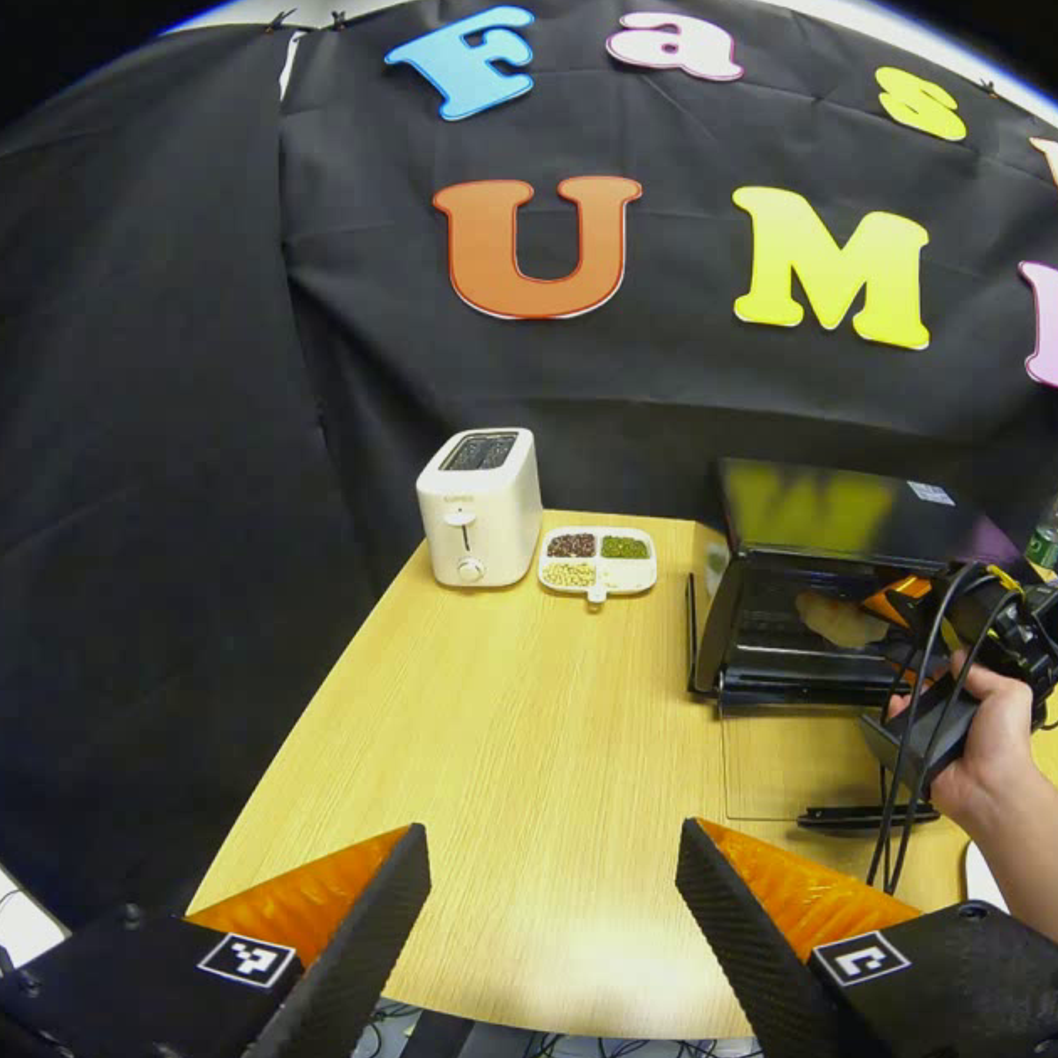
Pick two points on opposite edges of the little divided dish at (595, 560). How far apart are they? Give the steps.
Real size ≈ 14.4 cm
Edge pixels: (539, 565), (655, 565)
Apparent size = 655 - 539 = 116 px
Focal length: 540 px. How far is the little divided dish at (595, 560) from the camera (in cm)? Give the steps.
Depth = focal length * real size / apparent size = 540 * 14.4 / 116 = 67.0 cm
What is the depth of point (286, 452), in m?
0.67
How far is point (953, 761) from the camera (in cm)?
22.2
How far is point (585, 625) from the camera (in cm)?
58.7
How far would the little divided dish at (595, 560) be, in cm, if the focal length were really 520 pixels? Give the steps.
Depth = focal length * real size / apparent size = 520 * 14.4 / 116 = 64.6 cm
